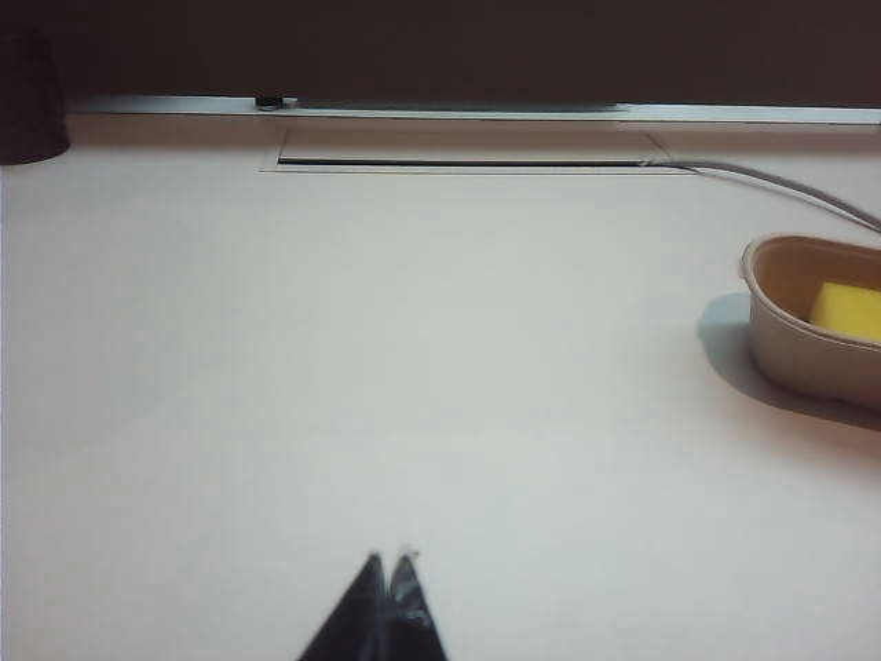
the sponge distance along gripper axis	23.2 cm
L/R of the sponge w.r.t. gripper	right
